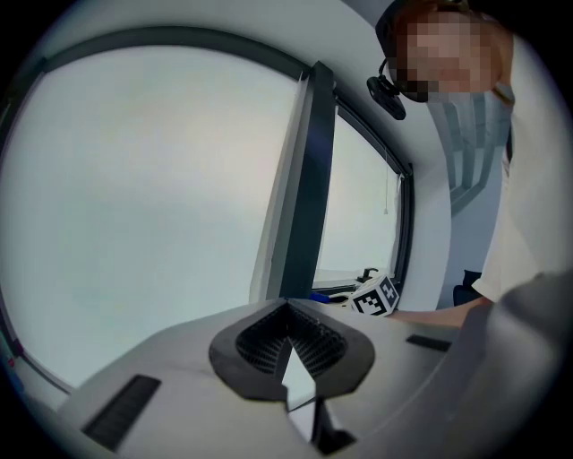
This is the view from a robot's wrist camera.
- I'm wondering how far point x=408, y=203 is from the post seen at x=309, y=198.
- The distance from the post seen at x=309, y=198 to point x=408, y=203 is 911 mm.
- Any idea how far point x=371, y=117 is from point x=217, y=208?
- Point x=217, y=208 lies at a distance from point x=371, y=117 of about 787 mm.
- Depth estimate for the post seen at x=309, y=198, please.
- The estimated depth of the post seen at x=309, y=198 from the camera is 306 mm.
